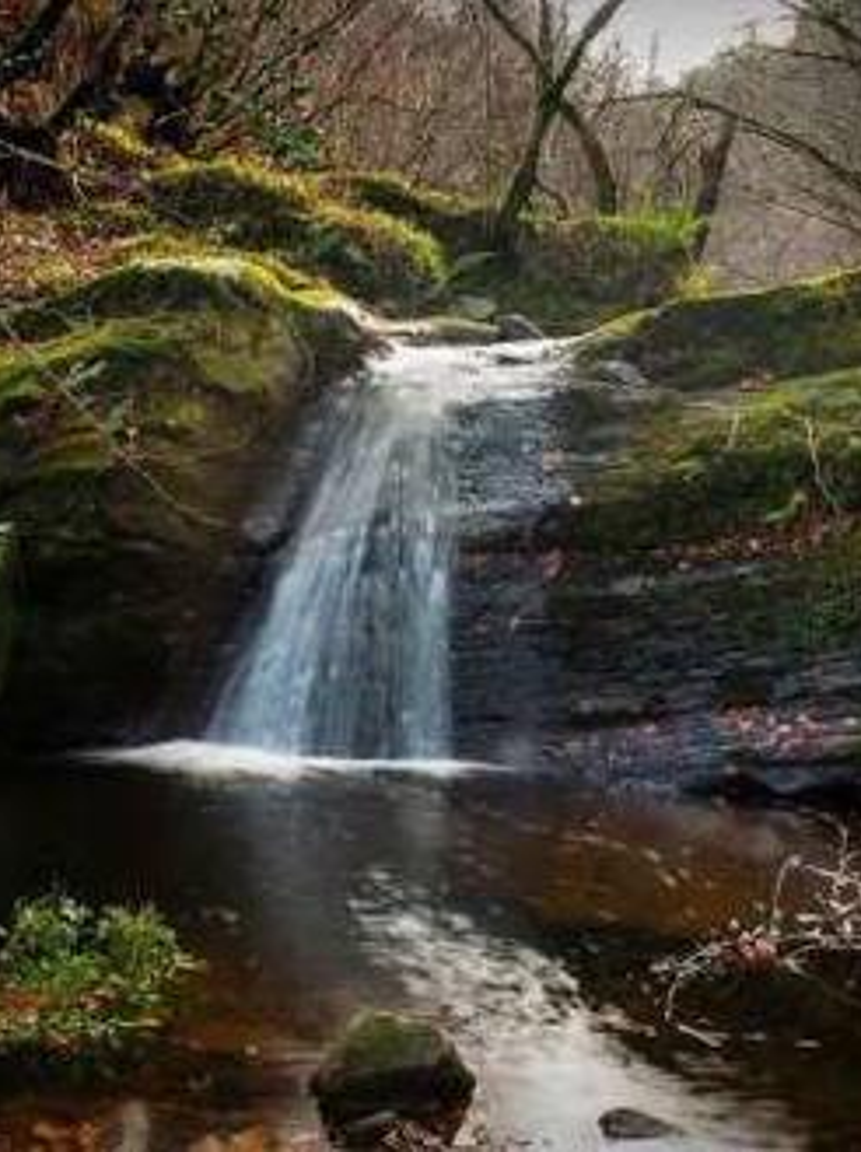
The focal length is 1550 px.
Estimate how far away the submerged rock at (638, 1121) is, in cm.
549.6
